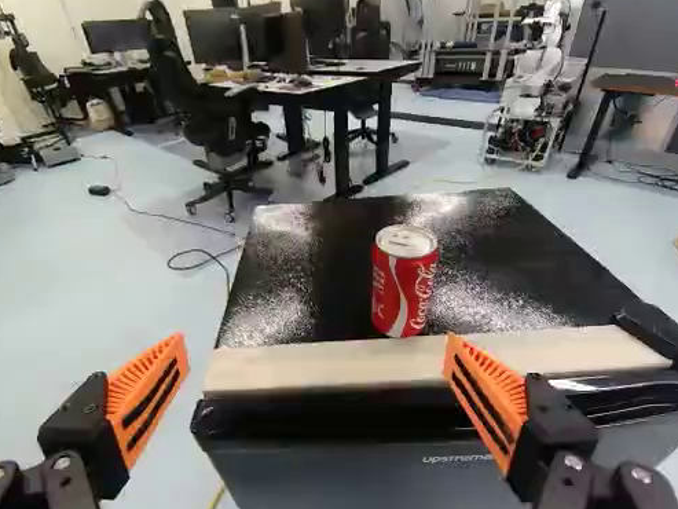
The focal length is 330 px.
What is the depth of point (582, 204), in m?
2.187
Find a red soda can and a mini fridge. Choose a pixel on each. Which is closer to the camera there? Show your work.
Red soda can: pixel (405, 284), depth ~ 29.6 cm
Mini fridge: pixel (370, 506), depth ~ 37.1 cm
Compare the depths: 29.6 < 37.1
Closer: red soda can
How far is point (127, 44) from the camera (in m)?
3.821
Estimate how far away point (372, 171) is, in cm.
284.7
